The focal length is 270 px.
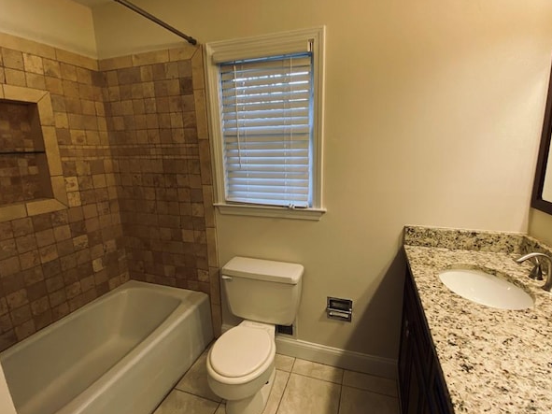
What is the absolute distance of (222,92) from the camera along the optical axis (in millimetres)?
1726

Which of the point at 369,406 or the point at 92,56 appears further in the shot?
the point at 92,56

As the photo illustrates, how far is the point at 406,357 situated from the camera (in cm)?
133

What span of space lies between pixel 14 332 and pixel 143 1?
7.11ft

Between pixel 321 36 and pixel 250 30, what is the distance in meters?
0.43

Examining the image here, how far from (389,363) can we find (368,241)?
2.68ft

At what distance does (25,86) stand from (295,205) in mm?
1712

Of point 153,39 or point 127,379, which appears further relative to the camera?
point 153,39

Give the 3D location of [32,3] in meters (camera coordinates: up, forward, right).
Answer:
(1.19, 1.64, -1.43)

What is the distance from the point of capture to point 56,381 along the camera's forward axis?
67.0 inches

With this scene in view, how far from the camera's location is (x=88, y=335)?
1937mm

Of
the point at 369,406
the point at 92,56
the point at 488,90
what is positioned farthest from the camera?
the point at 92,56

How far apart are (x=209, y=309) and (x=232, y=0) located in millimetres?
2043

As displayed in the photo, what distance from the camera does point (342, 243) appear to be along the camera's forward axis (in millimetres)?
1675

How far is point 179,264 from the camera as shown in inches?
82.9

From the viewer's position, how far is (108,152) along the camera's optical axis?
6.86 ft

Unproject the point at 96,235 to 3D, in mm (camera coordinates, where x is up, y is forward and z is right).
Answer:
(-214, 2047, -1319)

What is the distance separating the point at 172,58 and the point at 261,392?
6.86 ft

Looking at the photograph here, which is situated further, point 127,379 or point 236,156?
point 236,156

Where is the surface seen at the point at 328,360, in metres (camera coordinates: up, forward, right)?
(-1.05, 1.86, 0.36)

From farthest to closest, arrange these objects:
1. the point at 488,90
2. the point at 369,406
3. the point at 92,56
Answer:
the point at 92,56
the point at 369,406
the point at 488,90

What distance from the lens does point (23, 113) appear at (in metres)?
1.71

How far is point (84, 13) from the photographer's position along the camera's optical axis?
75.0 inches
